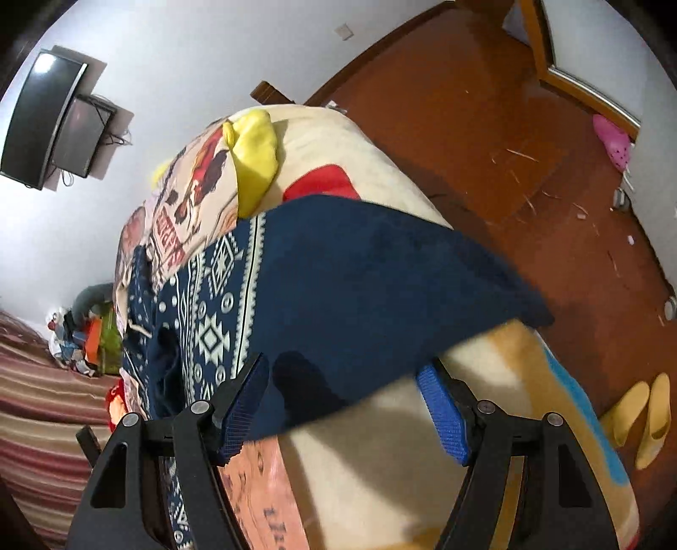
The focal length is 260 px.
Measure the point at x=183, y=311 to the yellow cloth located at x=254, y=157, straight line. Looks like 218 mm.
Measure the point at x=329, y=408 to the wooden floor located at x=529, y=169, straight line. Looks like 818 mm.
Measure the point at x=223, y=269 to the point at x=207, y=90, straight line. Looks like 1364 mm.
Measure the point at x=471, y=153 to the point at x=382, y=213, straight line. Looks like 749 mm.
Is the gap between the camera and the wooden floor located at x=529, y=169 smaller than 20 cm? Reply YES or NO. NO
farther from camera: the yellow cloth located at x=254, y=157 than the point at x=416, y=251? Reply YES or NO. YES
